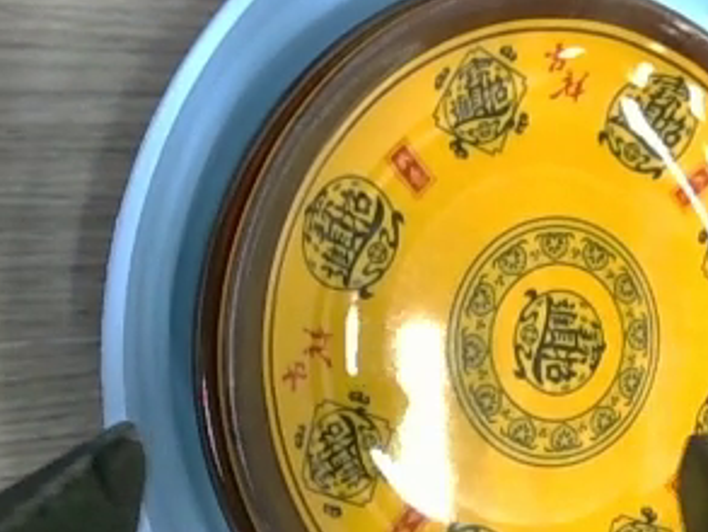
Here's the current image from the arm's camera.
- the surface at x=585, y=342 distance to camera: 20.7 cm
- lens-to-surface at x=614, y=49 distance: 20.3 cm
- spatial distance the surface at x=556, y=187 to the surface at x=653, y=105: 3.0 cm
